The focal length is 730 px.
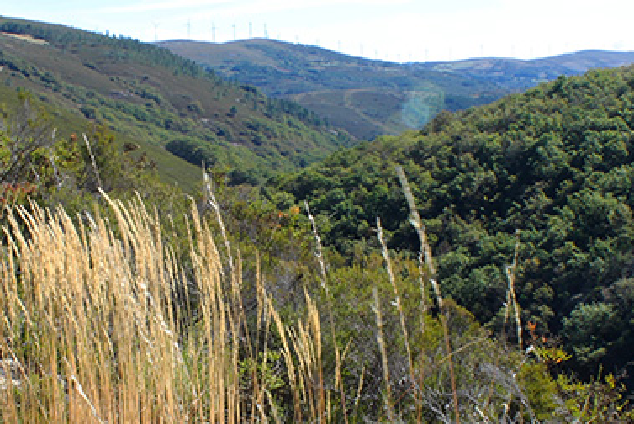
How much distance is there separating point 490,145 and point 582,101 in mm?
10451

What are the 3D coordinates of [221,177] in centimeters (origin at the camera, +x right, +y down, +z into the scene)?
(-138, -47, 1031)

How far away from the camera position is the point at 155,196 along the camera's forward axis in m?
7.26

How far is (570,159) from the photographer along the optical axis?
40.6 meters

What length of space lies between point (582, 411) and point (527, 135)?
128 ft

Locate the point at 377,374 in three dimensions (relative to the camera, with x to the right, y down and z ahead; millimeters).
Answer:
(326, 901, 3987)

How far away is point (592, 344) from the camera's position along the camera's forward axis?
93.8 feet

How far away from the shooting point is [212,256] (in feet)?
7.08

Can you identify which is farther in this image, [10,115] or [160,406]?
[10,115]

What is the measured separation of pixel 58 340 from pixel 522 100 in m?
47.5

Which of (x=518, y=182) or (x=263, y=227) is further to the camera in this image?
(x=518, y=182)

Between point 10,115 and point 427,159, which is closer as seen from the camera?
point 10,115

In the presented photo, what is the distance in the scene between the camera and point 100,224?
7.91 feet

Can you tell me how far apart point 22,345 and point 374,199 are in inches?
1034

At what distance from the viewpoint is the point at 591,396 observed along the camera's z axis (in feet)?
15.2

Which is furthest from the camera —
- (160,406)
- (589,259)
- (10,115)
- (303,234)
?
(589,259)

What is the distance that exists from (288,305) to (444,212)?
29.6 meters

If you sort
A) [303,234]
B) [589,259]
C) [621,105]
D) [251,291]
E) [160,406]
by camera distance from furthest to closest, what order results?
1. [621,105]
2. [589,259]
3. [303,234]
4. [251,291]
5. [160,406]

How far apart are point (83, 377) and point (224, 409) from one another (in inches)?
19.1

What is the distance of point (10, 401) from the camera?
1.83 m

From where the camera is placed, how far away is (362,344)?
4.19m

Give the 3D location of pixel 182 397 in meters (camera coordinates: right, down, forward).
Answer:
(-0.42, 0.58, 2.18)

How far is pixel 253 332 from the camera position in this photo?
4.26m
